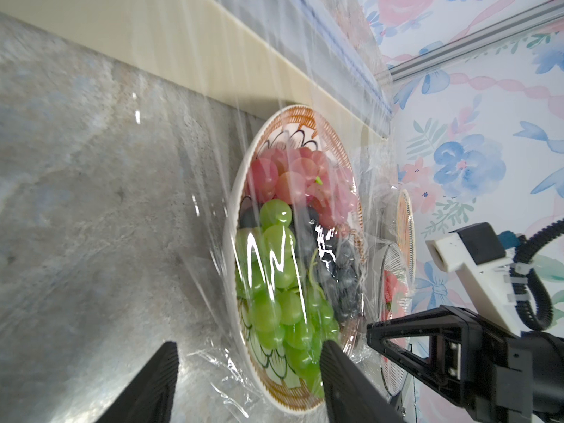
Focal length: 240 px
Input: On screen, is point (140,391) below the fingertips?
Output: Yes.
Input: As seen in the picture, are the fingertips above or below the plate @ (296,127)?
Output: Below.
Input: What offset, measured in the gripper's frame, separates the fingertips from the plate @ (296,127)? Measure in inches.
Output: Right: 1.3 in / up: 2.5 in / forward: 4.7 in.
